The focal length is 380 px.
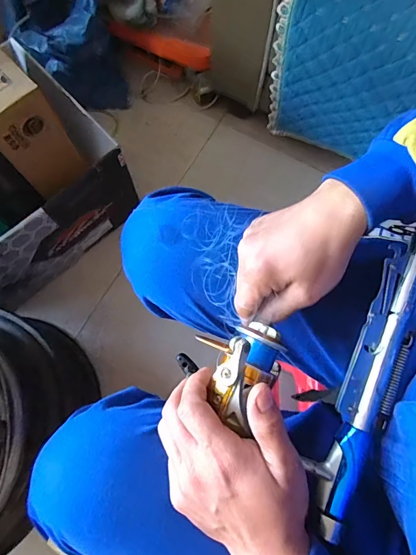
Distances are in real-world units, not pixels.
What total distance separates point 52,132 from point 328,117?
0.516 meters

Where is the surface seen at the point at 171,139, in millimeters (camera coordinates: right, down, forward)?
(-95, -355, 953)

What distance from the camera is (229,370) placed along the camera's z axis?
11.26 inches

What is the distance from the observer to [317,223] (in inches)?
11.38

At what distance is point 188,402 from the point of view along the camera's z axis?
0.894 ft

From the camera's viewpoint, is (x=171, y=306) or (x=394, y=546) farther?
(x=171, y=306)

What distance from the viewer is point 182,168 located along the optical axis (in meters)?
0.956

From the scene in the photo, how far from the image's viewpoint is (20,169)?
59.2 centimetres

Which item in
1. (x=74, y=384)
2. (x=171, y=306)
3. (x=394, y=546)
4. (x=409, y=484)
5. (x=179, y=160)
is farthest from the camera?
(x=179, y=160)

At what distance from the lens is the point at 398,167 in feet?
0.952

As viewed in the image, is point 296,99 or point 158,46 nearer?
point 296,99

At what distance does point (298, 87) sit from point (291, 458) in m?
0.657

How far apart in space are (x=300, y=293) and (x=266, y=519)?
153mm

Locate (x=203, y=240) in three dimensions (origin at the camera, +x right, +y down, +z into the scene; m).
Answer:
(-0.005, -0.036, 0.364)

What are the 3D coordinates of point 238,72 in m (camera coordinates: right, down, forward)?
(0.063, -0.427, 0.771)

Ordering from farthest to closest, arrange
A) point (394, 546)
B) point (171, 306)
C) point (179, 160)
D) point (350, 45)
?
point (179, 160) → point (350, 45) → point (171, 306) → point (394, 546)

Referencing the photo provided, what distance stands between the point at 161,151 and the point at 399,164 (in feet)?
2.458

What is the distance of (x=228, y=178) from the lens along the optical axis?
965 mm

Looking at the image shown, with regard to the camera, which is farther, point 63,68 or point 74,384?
point 63,68

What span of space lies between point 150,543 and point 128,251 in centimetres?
24.8

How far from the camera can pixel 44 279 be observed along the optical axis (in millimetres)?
823

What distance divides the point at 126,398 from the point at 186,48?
0.761m

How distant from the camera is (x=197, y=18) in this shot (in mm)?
783
